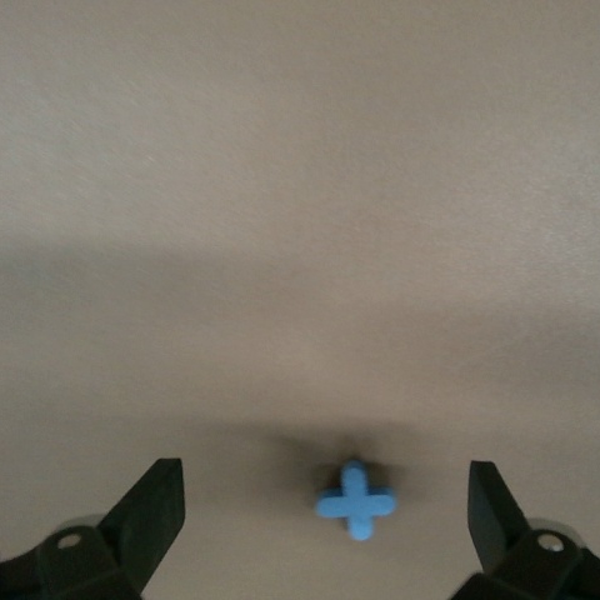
(1) Range to the small blue x-shaped letter seen at (355, 501)? (Unit: inches) A rough figure will do. Answer in JSON.
Solution: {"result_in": 7}
(2) Which vertical adjustment, up or down in the camera picture, aims the jaws straight at the small blue x-shaped letter seen at (355, 501)? Answer in JSON.
Solution: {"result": "down"}
